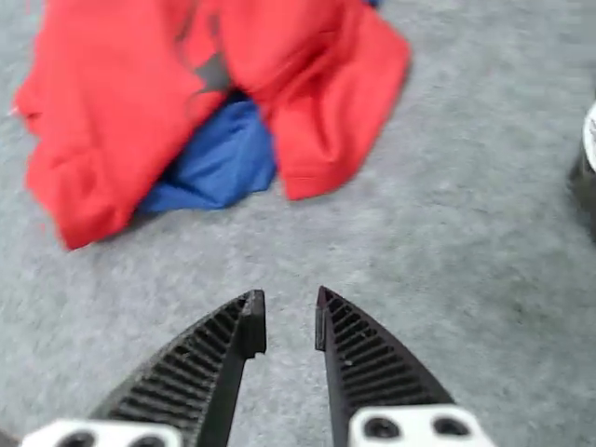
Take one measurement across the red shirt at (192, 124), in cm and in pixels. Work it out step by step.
Physical size ≈ 20.6 cm
Edges: (27, 124), (383, 124)
Size in the image = 383 - 27 = 356 px
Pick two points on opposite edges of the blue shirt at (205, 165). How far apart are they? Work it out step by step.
Physical size ≈ 3.9 cm
Edges: (184, 149), (245, 195)
Size in the image = √((245 - 184)² + (195 - 149)²) = 76 px
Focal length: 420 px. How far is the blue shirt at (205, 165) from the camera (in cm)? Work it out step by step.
Distance = focal length · physical size / size in the image = 420 · 3.9 / 76 = 21.6 cm
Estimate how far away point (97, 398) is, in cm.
24.5
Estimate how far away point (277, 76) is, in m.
0.20
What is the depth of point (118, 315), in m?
0.24
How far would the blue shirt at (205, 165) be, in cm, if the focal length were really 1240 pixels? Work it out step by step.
Distance = focal length · physical size / size in the image = 1240 · 3.9 / 76 = 63.6 cm
